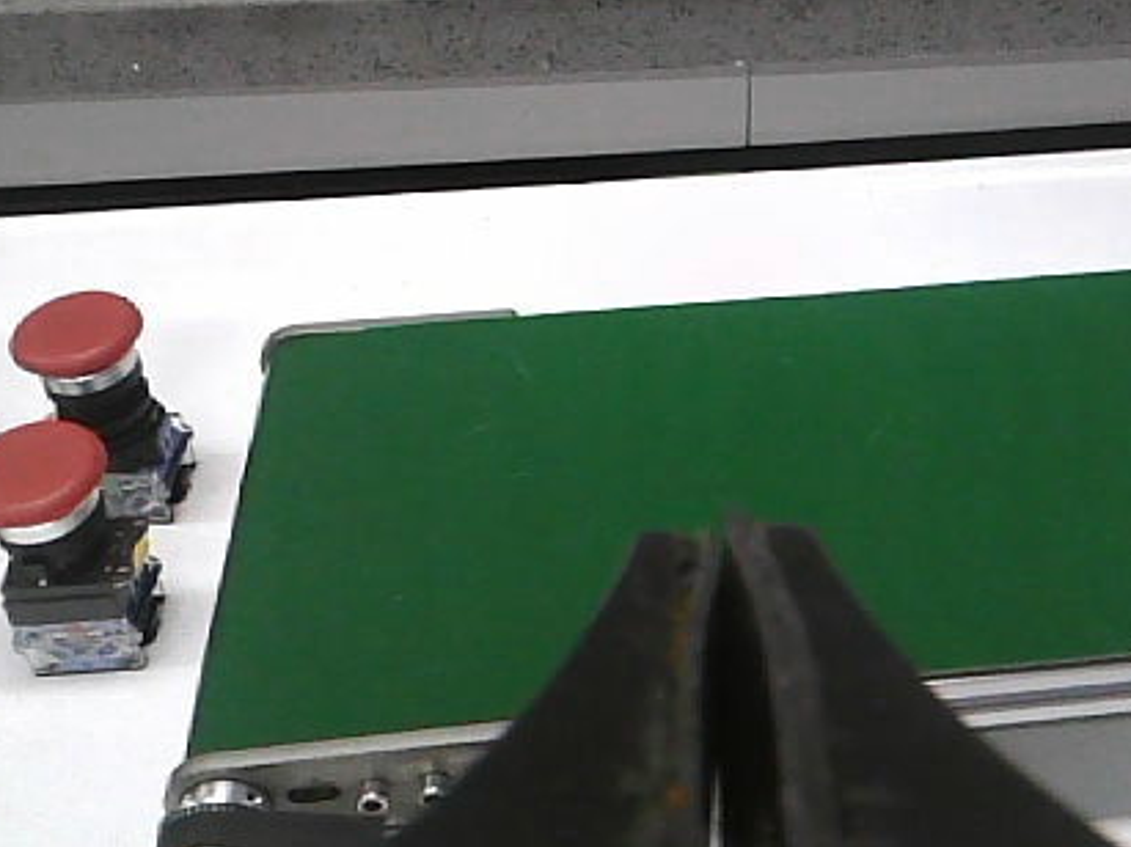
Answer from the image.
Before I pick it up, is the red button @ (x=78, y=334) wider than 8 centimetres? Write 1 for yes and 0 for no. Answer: 0
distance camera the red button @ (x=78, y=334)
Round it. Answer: Around 42 centimetres
